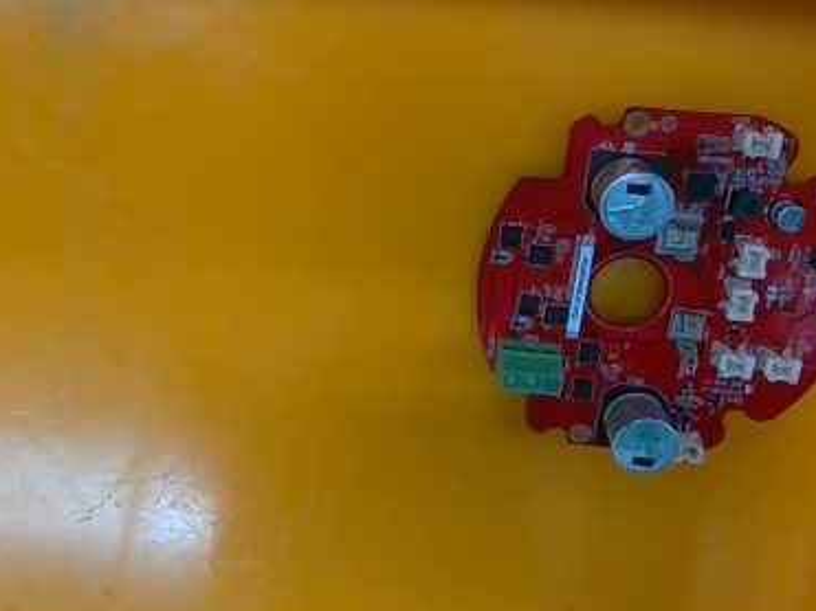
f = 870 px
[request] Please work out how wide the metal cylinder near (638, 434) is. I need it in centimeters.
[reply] 1.5 cm
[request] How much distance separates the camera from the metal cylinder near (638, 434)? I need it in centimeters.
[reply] 21.8 cm
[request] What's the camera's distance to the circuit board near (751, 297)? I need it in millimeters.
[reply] 210 mm
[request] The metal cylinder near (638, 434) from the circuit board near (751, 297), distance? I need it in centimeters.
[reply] 4.3 cm
